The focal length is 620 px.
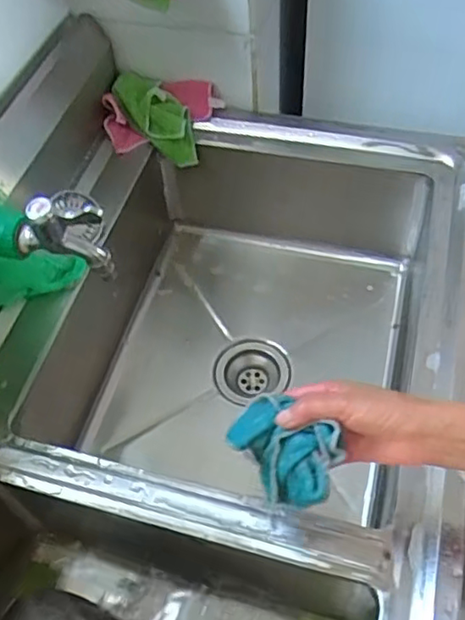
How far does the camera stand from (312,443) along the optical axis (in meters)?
0.49

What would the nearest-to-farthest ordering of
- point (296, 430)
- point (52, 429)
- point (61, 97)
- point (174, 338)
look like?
1. point (296, 430)
2. point (52, 429)
3. point (61, 97)
4. point (174, 338)

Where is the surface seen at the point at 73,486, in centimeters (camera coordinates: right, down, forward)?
(-15.6, 17.3, 59.8)

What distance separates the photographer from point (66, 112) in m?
0.86

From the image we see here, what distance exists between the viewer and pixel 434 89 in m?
1.27

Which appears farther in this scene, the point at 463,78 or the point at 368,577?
the point at 463,78

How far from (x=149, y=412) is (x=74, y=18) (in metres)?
0.55

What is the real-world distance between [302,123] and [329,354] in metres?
0.33

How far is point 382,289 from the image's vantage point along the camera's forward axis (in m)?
0.96

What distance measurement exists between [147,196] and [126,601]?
58.0 cm

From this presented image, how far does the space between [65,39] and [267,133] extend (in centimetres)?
30.3

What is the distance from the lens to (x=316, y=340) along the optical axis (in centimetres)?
90.9

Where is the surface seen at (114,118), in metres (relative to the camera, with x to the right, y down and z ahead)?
(-0.167, -0.271, 0.870)

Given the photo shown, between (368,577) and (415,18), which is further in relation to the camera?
(415,18)

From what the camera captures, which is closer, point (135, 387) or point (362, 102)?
point (135, 387)

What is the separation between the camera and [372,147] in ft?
2.79

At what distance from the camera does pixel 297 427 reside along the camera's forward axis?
0.49 meters

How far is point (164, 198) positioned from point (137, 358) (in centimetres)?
25.7

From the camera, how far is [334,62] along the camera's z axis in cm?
116.1

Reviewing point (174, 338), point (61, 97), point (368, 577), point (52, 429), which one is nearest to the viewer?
point (368, 577)

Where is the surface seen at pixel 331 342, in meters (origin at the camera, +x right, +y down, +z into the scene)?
(0.146, 0.048, 0.910)

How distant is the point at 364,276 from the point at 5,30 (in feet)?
1.98

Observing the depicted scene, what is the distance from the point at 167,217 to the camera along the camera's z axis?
1.00 meters
